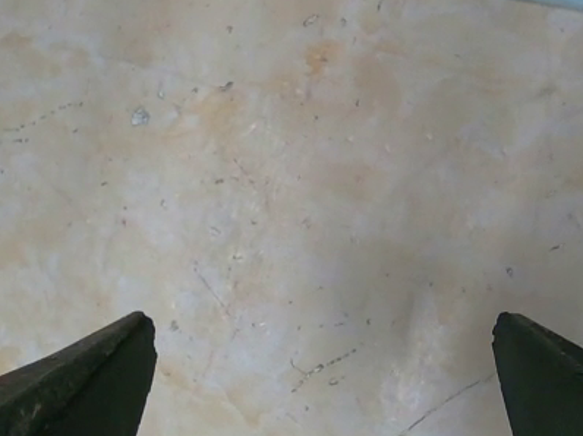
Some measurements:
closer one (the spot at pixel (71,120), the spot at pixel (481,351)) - the spot at pixel (481,351)
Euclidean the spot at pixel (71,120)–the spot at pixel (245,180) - 9.3cm
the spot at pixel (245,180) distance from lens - 23.2cm
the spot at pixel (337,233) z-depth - 21.5cm
